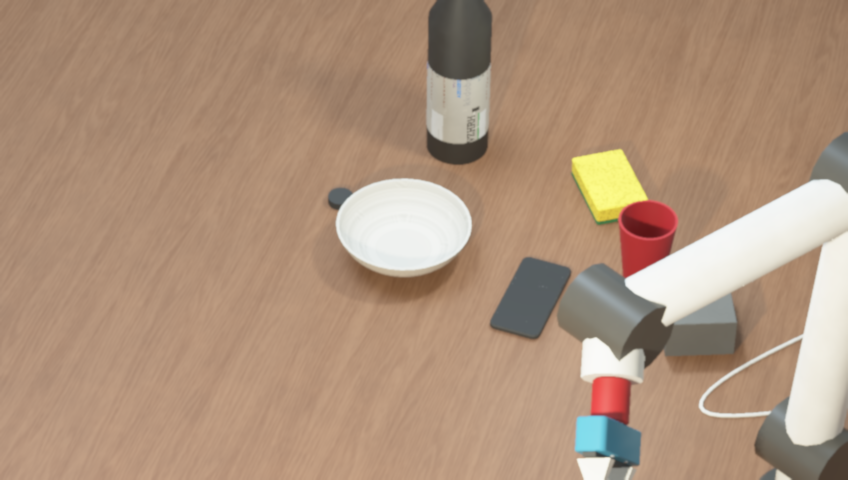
Q: Looking at this photo, what's the depth of the bowl near (403, 227)?
[A] 22.7 feet
[B] 13.1 feet
A: [B] 13.1 feet
Q: Looking at this photo, what's the depth of point (45, 434)?
[A] 5.6 feet
[B] 12.2 feet
A: [B] 12.2 feet
Q: Looking at this photo, what's the depth of the cup near (645, 235)?
[A] 12.9 feet
[B] 8.0 feet
[C] 33.3 feet
[D] 20.7 feet
A: [A] 12.9 feet
Q: Looking at this photo, what's the depth of the sponge near (606, 184)?
[A] 2.1 feet
[B] 7.1 feet
[C] 13.3 feet
[D] 3.9 feet
A: [C] 13.3 feet
